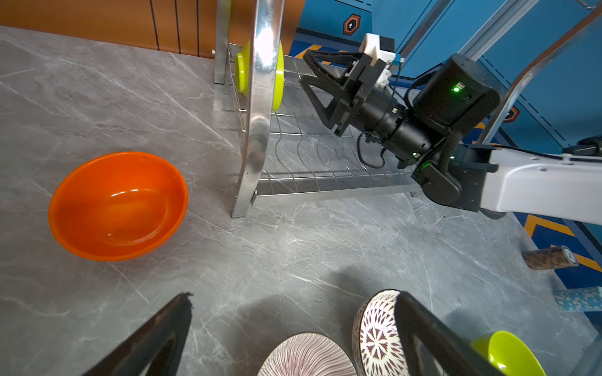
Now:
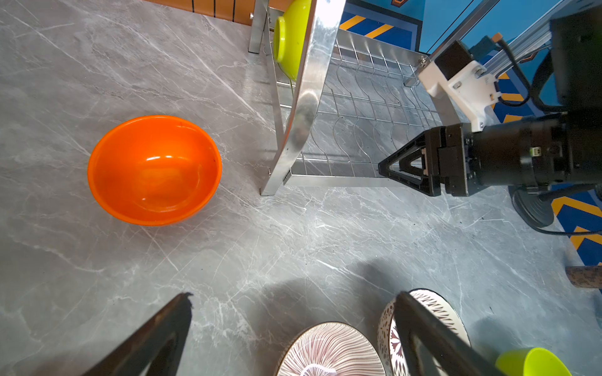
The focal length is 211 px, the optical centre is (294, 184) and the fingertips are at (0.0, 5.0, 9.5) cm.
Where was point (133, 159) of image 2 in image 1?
[97, 196]
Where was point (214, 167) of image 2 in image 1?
[181, 195]
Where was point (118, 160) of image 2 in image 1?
[82, 199]
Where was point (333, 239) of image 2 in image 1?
[305, 252]
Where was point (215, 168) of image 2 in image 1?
[181, 196]
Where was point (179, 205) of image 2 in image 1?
[147, 236]
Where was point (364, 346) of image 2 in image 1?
[336, 352]
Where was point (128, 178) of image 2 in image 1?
[92, 215]
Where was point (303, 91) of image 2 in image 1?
[252, 117]
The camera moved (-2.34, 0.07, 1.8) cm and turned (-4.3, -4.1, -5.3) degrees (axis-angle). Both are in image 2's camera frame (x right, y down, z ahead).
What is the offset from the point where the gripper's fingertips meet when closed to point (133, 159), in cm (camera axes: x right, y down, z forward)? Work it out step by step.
In image 1: (97, 196)
Lens distortion: small
Corrected for the turn = (97, 196) rotated by (4.3, 4.1, 5.3) degrees = (124, 163)
Parallax in x = 124 - 133 = -9 px, too small to triangulate
Depth by eye ≈ 21.7 cm
Right of the camera ≈ -16.6 cm
Down from the camera ≈ -2.4 cm
From the fingertips = (right, down, depth) - fingertips = (-16.6, -2.4, 21.7) - (0.0, 5.0, 9.5) = (-16.6, -7.4, 12.2) cm
Between the fingers? no
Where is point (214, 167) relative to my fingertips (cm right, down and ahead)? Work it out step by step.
In image 1: (181, 195)
Lens distortion: small
Corrected for the turn = (181, 195) rotated by (4.3, 4.1, 5.3) degrees = (200, 170)
Parallax in x = 200 - 214 = -14 px
Pixels from centre = 200 - 294 = -94 px
Depth = (focal length * move right - pixels from centre * move ahead) / parallax = (211 * (-2.34) - (-94) * 1.8) / (-14) = (-493.74 - (-169.2)) / (-14) = -324.54 / (-14) = 23.2 cm
Right of the camera = (x - centre x) * depth / focal length = (214 - 294) * 23.2 / 211 = -8.8 cm
Down from the camera = (y - centre y) * depth / focal length = (167 - 184) * 23.2 / 211 = -1.9 cm
From the fingertips = (right, down, depth) - fingertips = (-8.8, -1.9, 23.2) - (0.0, 5.0, 9.5) = (-8.8, -6.9, 13.7) cm
Between the fingers? no
